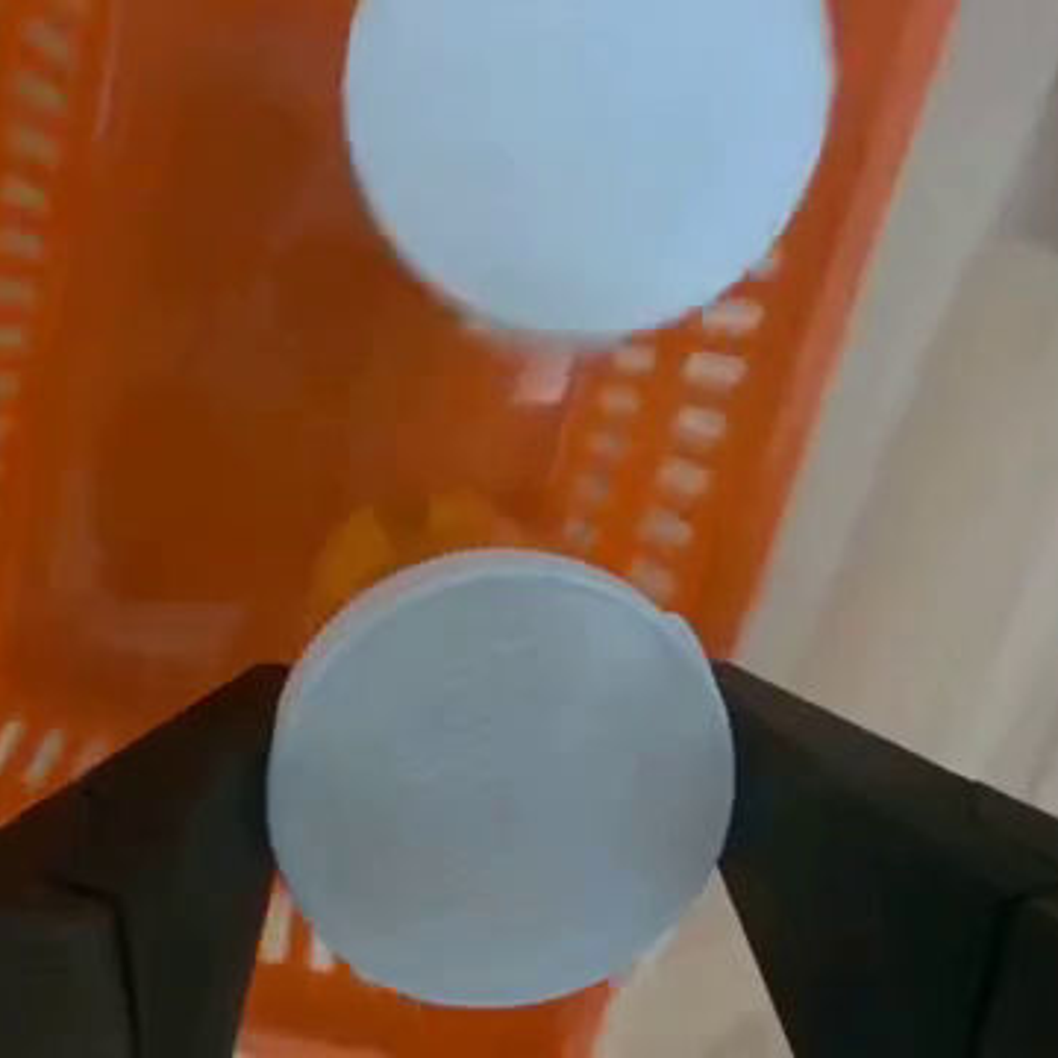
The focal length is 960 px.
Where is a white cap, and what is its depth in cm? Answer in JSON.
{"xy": [504, 768], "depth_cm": 8.9}
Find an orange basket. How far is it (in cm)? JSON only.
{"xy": [124, 398], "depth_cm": 15.7}
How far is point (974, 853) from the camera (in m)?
0.06
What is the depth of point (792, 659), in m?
0.17
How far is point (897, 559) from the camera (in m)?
0.17
